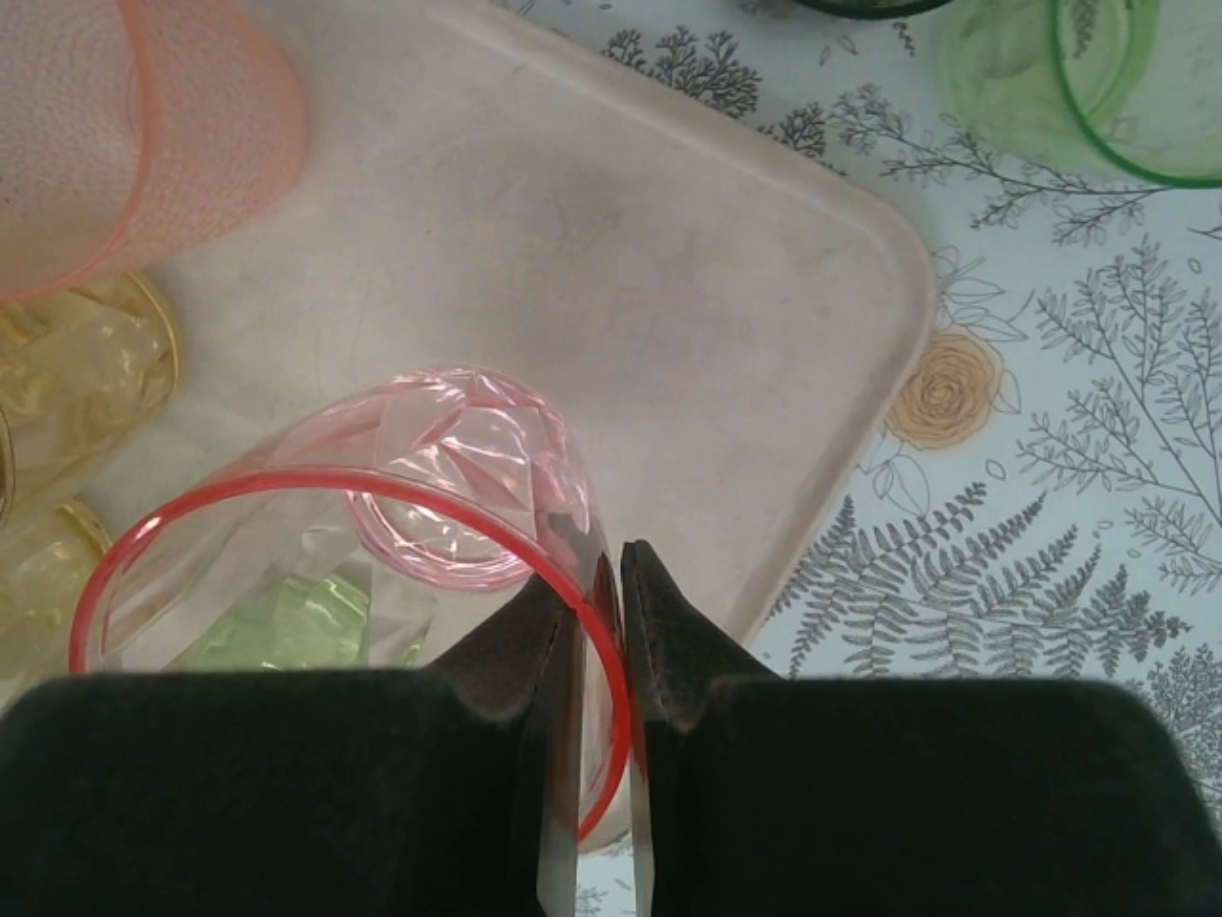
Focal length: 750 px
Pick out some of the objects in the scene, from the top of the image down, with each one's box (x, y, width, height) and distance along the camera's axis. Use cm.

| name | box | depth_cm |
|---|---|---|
| beige tray | [90, 0, 846, 638] | 23.4 |
| green glass | [941, 0, 281, 187] | 21.3 |
| yellow glass | [0, 275, 179, 256] | 18.4 |
| yellow glass | [0, 501, 111, 206] | 25.3 |

